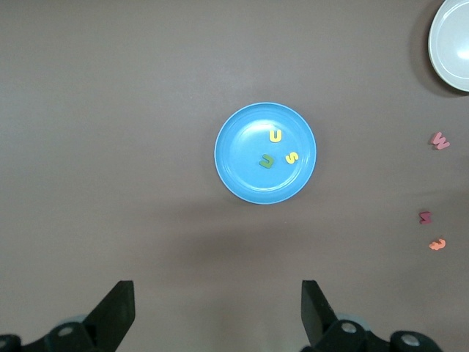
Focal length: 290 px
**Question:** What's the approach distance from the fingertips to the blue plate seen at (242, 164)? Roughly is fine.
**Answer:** The approach-axis offset between the TCP and the blue plate seen at (242, 164) is 41 cm.

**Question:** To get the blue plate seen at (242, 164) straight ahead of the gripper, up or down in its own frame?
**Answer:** In the end effector's frame, the vertical direction toward the blue plate seen at (242, 164) is up.

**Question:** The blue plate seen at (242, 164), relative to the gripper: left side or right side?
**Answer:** To line up with the blue plate seen at (242, 164), the gripper must shift right.

